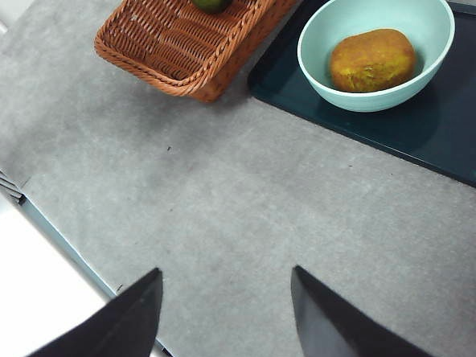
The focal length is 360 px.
### For a straight-on approach to the brown oval fruit, what lateral and vertical repositioning does the gripper need first? Give it in inches.
4.8 inches to the right and 2.6 inches up, roughly.

### Is the mint-green bowl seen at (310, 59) less than 5 inches from the gripper's fingertips?
no

### Distance from the jaw tips to the brown oval fruit along the approach axis? Give it in inches.
The brown oval fruit: 8.5 inches.

